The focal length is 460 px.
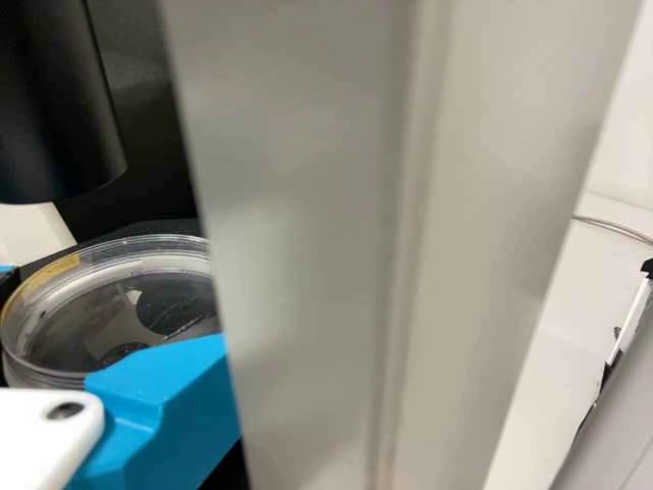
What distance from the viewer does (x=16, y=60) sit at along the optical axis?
0.328 ft

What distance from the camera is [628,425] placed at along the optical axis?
0.089m

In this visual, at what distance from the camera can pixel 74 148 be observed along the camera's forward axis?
0.380 feet

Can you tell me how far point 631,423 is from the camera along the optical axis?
0.289 ft

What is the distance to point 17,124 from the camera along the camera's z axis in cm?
10.7

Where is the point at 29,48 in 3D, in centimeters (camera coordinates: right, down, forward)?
(-6.5, -4.3, 10.0)

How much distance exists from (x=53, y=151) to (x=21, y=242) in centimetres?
14.4

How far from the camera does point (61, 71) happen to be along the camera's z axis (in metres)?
0.107

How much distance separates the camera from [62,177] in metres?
0.116

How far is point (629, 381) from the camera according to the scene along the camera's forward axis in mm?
90

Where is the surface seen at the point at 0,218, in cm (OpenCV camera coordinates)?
(-16.0, -1.2, 22.7)
